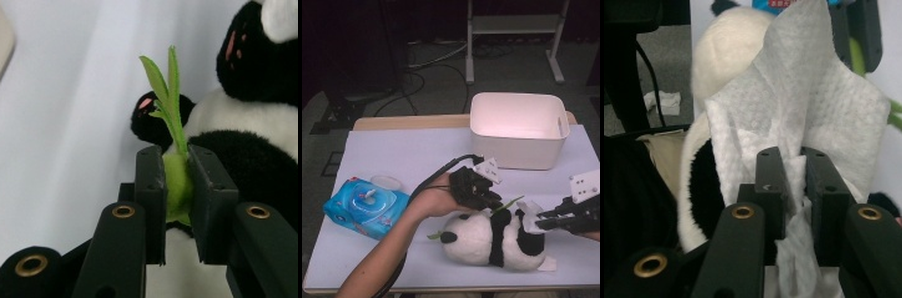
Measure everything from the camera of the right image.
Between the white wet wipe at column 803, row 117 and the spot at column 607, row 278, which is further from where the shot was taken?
The spot at column 607, row 278.

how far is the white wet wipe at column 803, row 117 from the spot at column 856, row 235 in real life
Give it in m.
Roughly 0.065 m.

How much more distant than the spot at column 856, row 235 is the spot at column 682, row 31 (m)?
Roughly 1.532 m.

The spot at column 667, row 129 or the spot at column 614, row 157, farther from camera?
The spot at column 667, row 129.

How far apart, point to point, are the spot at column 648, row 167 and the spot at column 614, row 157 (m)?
Roughly 0.047 m.

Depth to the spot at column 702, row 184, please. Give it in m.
Roughly 0.142 m.

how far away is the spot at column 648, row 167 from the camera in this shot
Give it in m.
Roughly 0.410 m.

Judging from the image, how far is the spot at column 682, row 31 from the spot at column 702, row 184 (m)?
Roughly 1.660 m.

